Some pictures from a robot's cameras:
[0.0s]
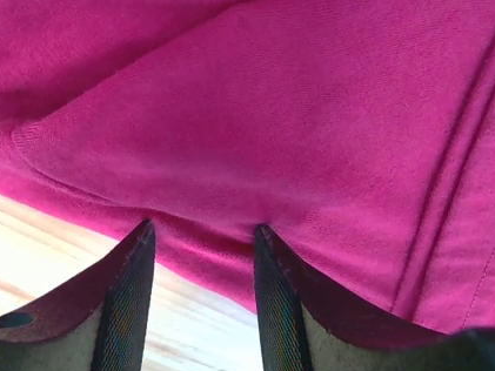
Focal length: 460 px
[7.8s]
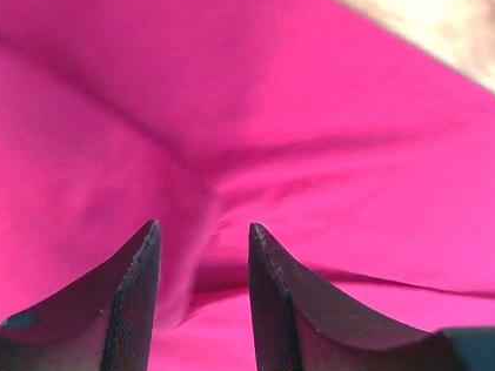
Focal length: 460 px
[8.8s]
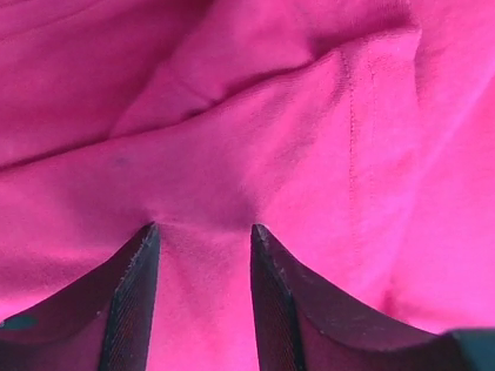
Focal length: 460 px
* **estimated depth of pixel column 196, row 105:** 129 mm.
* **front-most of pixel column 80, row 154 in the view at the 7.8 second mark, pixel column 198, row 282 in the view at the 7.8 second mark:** Pixel column 80, row 154 in the view at the 7.8 second mark.
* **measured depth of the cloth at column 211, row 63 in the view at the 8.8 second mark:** 122 mm.
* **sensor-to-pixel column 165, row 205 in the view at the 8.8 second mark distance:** 139 mm.
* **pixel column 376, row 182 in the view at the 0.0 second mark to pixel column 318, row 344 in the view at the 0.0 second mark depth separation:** 69 mm.
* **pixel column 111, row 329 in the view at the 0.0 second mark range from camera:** 78 mm.
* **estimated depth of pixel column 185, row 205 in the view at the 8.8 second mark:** 142 mm.
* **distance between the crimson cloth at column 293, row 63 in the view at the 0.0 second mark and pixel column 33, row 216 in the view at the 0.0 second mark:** 102 mm.
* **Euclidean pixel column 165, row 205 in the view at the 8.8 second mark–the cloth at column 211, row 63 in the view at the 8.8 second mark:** 45 mm.
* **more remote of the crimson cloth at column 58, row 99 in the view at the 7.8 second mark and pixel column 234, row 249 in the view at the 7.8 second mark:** Pixel column 234, row 249 in the view at the 7.8 second mark.
